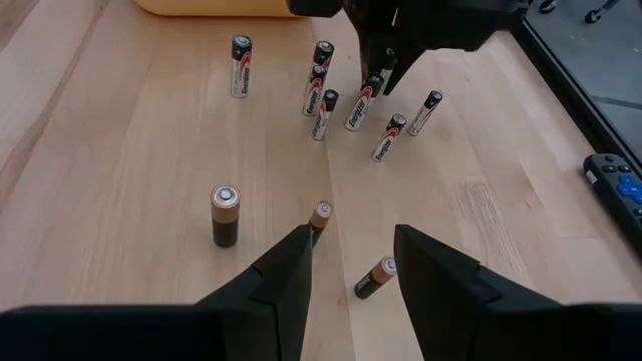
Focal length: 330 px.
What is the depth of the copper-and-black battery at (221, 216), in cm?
16.5
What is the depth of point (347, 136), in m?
0.26
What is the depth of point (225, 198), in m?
0.15
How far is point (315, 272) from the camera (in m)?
0.19
